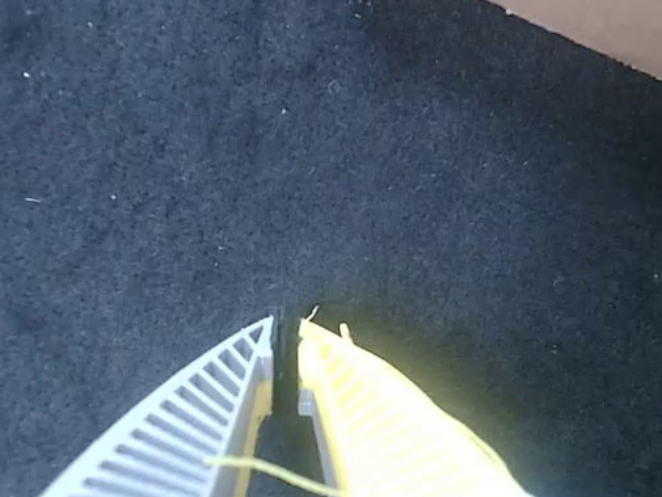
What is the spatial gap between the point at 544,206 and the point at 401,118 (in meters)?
0.04

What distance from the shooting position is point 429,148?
0.455 feet

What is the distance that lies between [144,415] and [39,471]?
0.06m

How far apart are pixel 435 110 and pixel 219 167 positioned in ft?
0.17

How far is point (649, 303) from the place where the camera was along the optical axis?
0.14 metres

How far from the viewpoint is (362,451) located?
0.292 feet

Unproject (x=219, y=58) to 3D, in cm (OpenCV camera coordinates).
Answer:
(-2.6, -4.4, 14.0)

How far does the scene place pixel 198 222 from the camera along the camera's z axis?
0.14 meters

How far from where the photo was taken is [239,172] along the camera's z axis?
0.451ft

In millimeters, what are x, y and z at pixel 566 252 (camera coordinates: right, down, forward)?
(55, 1, 137)

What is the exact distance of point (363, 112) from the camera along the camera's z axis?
0.457ft

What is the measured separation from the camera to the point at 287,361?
13.3cm

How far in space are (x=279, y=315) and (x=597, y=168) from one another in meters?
0.08

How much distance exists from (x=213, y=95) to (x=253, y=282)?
4.5cm

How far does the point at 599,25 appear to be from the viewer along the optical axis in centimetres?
13.2

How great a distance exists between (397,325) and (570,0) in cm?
8.0

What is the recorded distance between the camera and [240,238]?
136 mm

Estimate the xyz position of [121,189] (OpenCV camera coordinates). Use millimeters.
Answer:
(-48, -13, 137)
